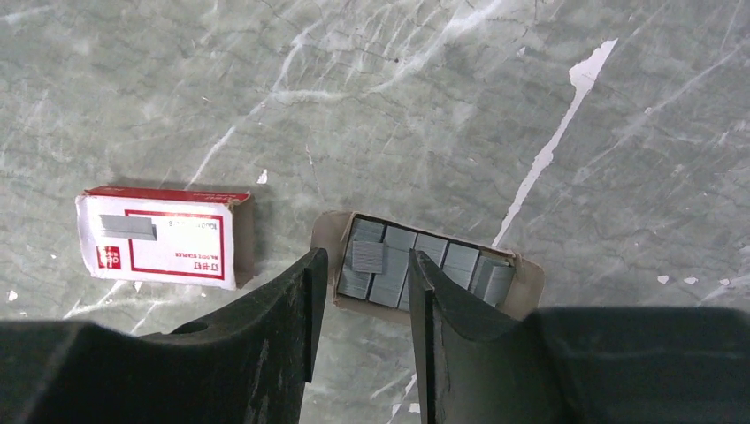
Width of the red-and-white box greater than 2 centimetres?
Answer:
yes
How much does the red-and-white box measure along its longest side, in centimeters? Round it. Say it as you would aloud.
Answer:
seven centimetres
